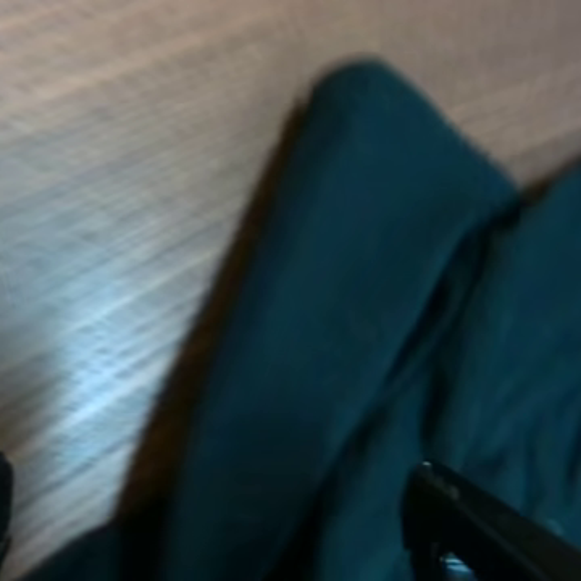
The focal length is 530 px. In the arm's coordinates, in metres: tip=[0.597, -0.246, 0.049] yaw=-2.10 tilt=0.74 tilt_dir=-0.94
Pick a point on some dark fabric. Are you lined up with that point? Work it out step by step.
Dark fabric: at (476, 331)
Spot straight below the gripper: (142, 453)
Gap right in the image ≈ 0.091 m
Gap up in the image ≈ 0.035 m
Image right, in the arm's axes = (cos(yaw), sin(yaw)) = (cos(-2.10), sin(-2.10)) = (-0.505, -0.863)
Image up, in the arm's axes = (-sin(yaw), cos(yaw)) = (0.863, -0.505)
Move = gap right * image right + gap up * image up = 0.091 * (-0.505, -0.863) + 0.035 * (0.863, -0.505) = (-0.016, -0.096) m
Goal = tip + move = (0.597, -0.246) + (-0.016, -0.096) = (0.581, -0.342) m
Length of the move = sqrt((-0.016)^2 + (-0.096)^2) = 0.097 m
Lined up (within 0.02 m)? 0.097 >= 0.02, so no
